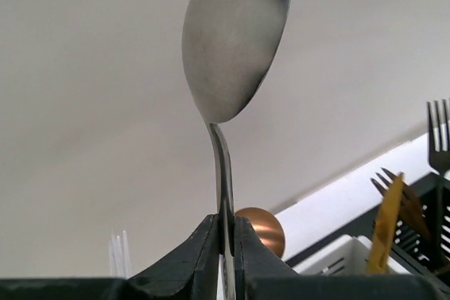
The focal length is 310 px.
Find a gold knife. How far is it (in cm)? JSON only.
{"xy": [390, 206], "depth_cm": 22.3}
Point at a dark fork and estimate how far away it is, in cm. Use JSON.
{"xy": [445, 156], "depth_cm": 26.8}
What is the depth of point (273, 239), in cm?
23.2
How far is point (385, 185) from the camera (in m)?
0.267
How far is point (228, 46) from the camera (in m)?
0.077
